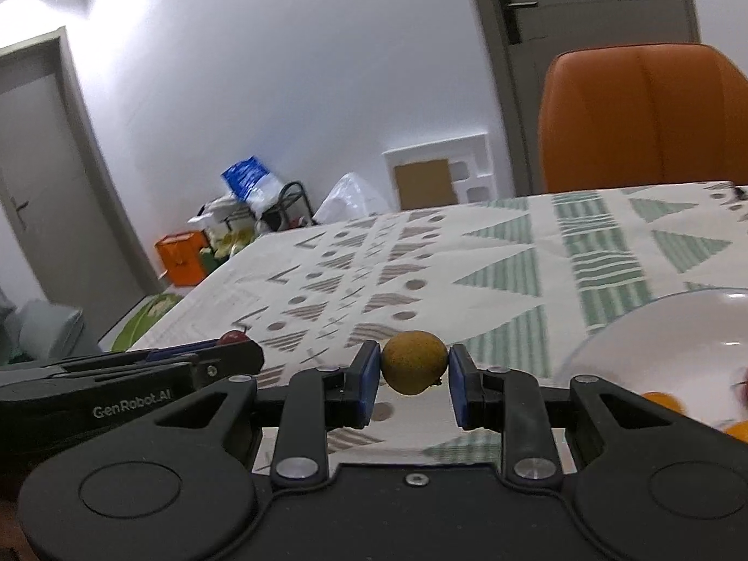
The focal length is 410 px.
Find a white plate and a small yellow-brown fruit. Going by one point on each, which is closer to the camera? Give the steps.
White plate: at (687, 345), depth ≈ 19.4 cm
Small yellow-brown fruit: at (412, 357), depth ≈ 12.3 cm
Comparison: 12.3 < 19.4
Closer to the camera: small yellow-brown fruit
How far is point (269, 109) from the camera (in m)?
1.778
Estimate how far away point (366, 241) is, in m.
0.480
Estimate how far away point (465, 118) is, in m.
1.605
